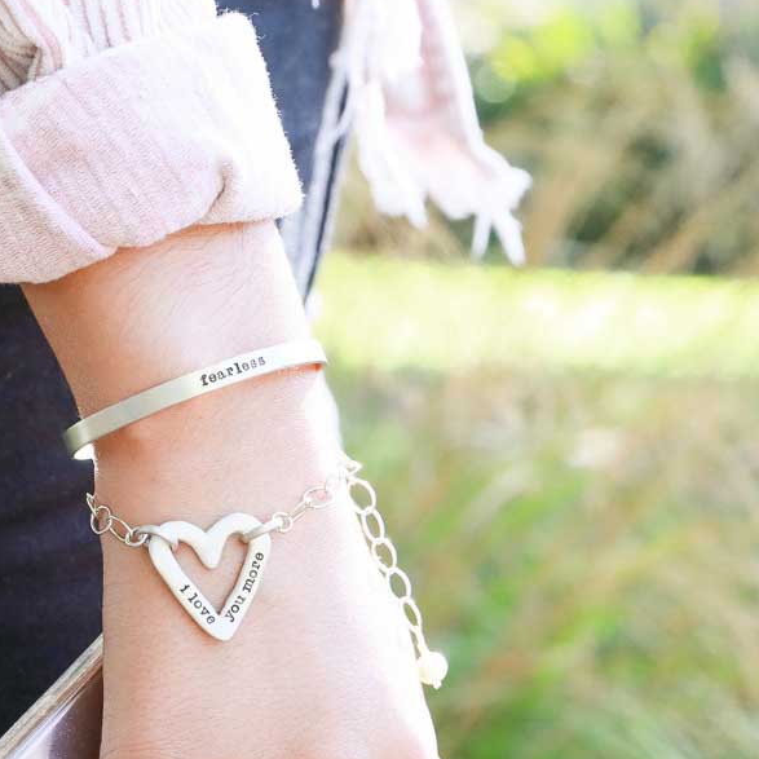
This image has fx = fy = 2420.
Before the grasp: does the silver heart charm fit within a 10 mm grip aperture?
no
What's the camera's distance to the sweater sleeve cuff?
Approximately 506 mm.
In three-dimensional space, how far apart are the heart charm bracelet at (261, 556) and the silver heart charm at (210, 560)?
About 11 mm, straight-line.
